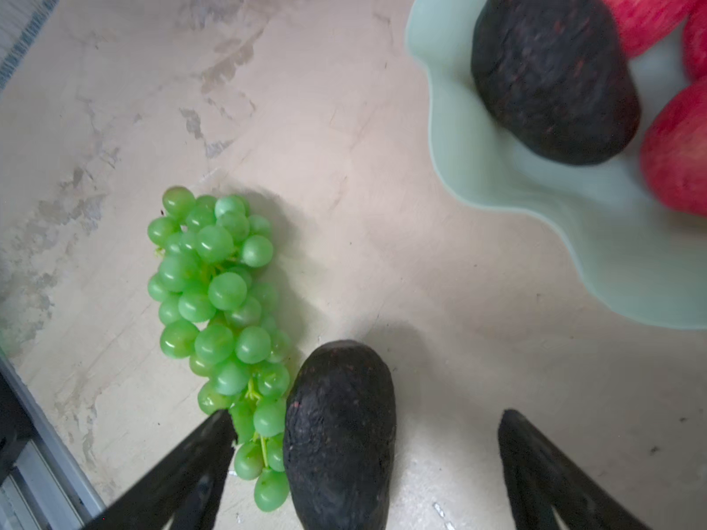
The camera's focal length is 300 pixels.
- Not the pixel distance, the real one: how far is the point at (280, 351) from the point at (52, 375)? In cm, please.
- Approximately 23 cm.
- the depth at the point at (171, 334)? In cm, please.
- The camera is 16 cm from the point at (171, 334).
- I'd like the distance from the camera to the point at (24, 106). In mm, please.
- Maybe 361 mm.
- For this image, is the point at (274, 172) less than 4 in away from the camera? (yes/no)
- No
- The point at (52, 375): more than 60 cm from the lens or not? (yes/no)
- No
